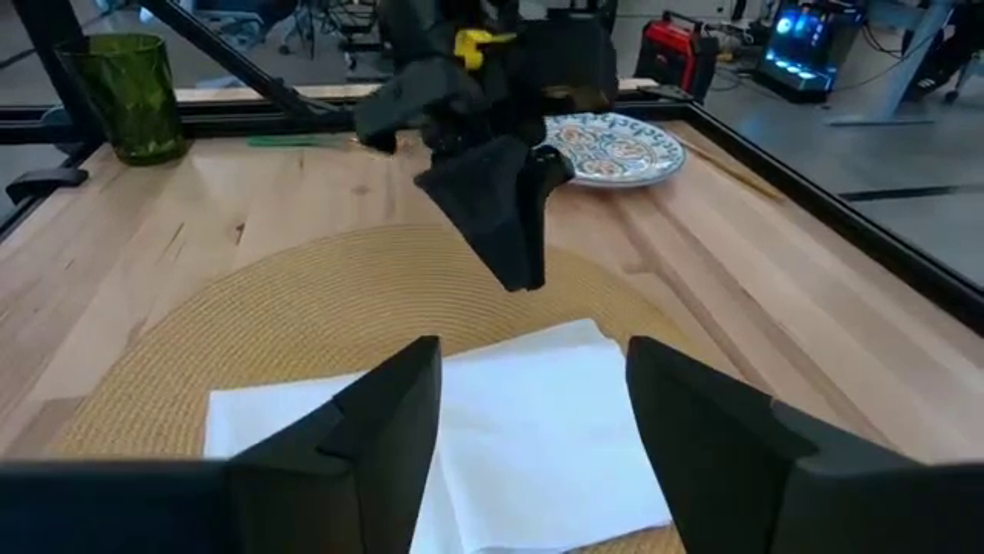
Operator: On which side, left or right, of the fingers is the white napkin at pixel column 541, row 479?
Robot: Right
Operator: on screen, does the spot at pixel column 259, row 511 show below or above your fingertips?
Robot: Below
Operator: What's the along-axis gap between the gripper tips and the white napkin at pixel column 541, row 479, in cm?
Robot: Roughly 10.5cm
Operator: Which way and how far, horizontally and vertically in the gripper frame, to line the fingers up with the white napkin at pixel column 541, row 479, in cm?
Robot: Right by 1.4cm / down by 12.9cm
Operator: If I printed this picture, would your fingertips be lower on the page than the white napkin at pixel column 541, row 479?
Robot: No
